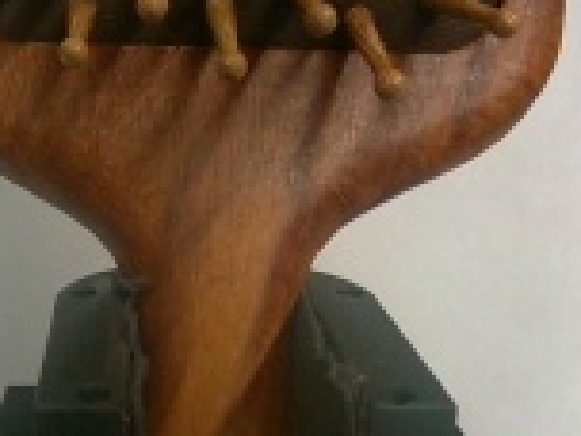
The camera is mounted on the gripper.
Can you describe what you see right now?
I see a wooden paddle hairbrush with round-tipped wooden bristles, its handle between the dark jaws of my gripper, against a pale plain background.
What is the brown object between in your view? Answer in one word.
Jaws
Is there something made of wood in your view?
Yes, a brown wooden object is in view.
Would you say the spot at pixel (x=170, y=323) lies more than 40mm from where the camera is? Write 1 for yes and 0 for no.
1
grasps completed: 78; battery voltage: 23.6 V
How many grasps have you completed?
I have completed 78 grasps.
